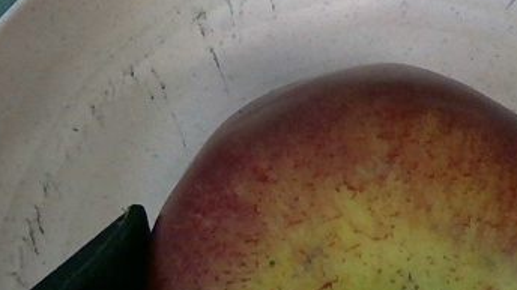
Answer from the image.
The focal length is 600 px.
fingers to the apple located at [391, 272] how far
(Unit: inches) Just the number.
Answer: 1.3
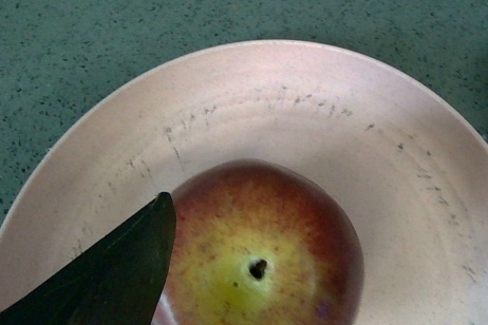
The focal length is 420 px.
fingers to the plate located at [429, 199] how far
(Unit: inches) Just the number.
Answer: 4.4
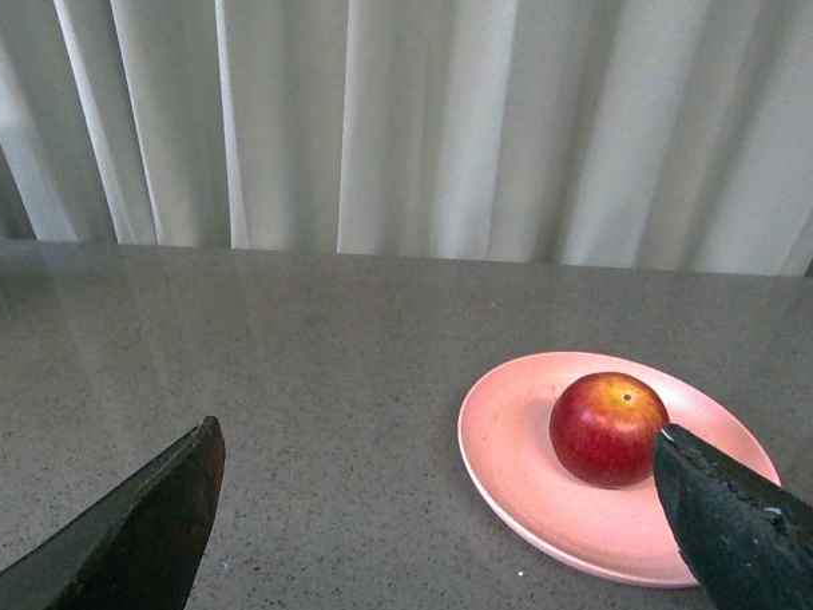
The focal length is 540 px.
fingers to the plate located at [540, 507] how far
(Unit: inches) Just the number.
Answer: 12.0
